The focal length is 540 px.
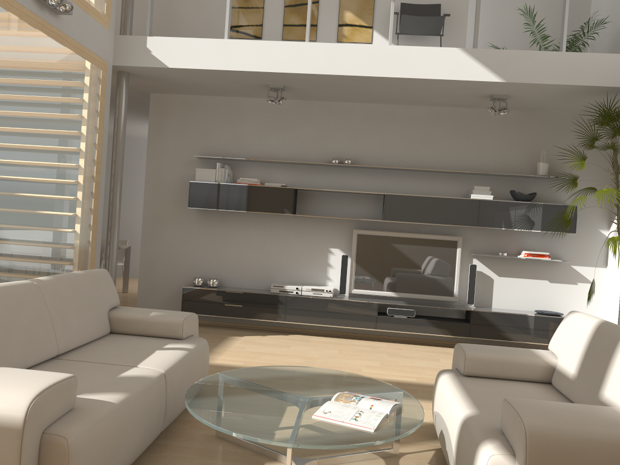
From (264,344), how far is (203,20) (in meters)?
3.85

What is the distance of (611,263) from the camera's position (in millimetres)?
5843

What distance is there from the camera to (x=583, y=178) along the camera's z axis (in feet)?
19.6

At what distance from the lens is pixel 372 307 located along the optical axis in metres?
5.90

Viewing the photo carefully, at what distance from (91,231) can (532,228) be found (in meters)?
4.51

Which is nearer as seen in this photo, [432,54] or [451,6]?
[432,54]

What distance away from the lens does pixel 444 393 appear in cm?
294

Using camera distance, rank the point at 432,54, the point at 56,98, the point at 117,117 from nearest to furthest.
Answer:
the point at 56,98 → the point at 432,54 → the point at 117,117

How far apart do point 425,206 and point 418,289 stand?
951mm

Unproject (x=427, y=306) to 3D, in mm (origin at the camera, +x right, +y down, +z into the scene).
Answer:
(1277, 802, 5852)

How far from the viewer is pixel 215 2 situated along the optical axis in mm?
6343

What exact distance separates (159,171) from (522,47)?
16.3 ft

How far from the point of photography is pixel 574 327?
305 centimetres

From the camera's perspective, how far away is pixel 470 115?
6085 mm

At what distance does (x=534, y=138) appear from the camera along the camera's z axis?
6.02 m

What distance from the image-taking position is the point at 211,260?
6.37 meters

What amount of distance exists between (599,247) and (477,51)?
2669 mm

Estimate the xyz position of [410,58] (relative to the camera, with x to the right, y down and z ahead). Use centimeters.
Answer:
(95, -164, 506)

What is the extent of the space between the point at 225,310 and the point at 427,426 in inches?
123

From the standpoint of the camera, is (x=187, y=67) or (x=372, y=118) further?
(x=372, y=118)

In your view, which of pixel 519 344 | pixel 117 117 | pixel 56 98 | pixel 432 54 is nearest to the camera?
pixel 56 98

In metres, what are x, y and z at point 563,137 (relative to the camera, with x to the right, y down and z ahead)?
(2.84, -1.06, 5.99)
